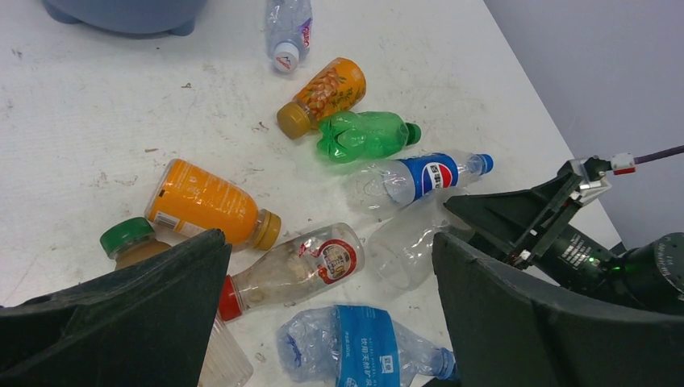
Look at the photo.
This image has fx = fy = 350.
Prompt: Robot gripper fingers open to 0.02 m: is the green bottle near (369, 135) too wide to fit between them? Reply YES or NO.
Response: YES

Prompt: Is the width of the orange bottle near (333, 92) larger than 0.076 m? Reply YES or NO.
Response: NO

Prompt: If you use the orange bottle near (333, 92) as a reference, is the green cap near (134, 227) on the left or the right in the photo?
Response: left

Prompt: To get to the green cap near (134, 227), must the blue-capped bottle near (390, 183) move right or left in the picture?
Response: left

